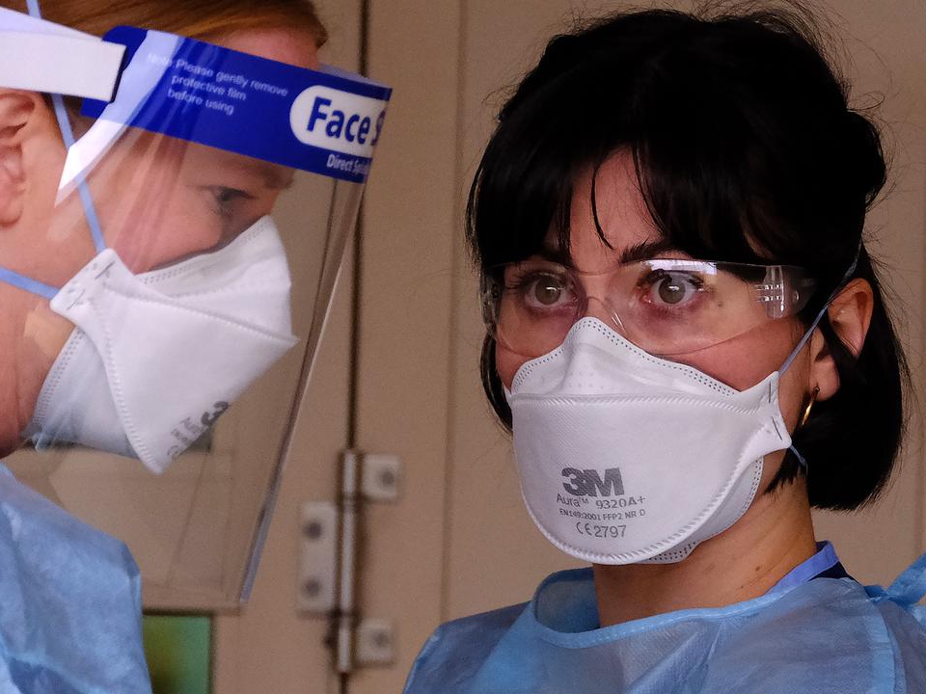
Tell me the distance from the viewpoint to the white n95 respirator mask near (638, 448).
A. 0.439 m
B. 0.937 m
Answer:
B. 0.937 m
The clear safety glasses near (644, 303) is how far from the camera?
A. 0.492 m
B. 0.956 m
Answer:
B. 0.956 m
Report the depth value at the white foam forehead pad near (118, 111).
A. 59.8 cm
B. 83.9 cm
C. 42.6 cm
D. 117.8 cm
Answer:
B. 83.9 cm
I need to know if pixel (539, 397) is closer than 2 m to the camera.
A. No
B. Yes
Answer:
B. Yes
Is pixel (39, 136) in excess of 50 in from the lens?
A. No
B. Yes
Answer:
A. No
